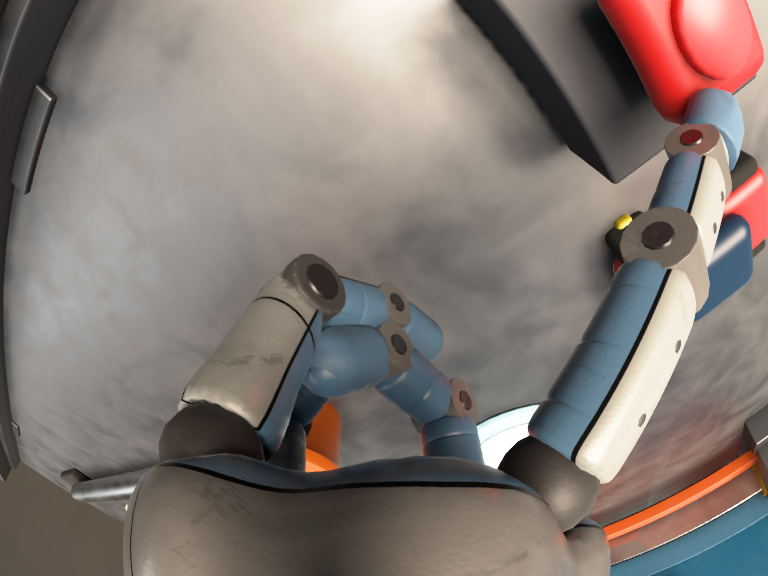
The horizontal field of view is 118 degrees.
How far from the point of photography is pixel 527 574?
2.5cm

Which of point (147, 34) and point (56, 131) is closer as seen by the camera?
point (147, 34)

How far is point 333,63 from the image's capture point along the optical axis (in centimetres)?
12.0

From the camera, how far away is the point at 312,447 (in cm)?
20.4

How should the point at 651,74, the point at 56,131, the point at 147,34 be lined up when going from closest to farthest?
the point at 651,74, the point at 147,34, the point at 56,131

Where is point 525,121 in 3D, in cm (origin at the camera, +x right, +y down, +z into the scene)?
(5.6, -6.6, 13.1)

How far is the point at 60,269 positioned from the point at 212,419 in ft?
0.765

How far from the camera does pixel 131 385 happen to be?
249mm

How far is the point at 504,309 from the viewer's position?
18.9 cm

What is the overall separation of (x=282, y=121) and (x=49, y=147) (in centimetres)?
13.7

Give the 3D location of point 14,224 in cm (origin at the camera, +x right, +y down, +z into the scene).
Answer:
(-24.4, -4.2, 15.7)

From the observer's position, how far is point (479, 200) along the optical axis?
0.153 meters

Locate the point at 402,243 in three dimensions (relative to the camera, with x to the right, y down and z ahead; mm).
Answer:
(8, -20, 167)

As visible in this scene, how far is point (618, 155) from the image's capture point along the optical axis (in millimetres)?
95

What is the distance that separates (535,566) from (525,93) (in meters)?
0.146

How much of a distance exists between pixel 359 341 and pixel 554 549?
5.6 centimetres

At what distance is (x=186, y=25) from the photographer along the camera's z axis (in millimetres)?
106

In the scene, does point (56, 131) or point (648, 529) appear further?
point (648, 529)

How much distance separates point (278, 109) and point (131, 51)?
0.075 metres

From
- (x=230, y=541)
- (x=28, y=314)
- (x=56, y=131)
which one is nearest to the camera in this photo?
(x=230, y=541)

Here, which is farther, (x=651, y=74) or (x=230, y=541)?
(x=651, y=74)

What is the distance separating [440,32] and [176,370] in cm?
25.4

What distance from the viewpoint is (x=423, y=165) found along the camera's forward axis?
0.144 m
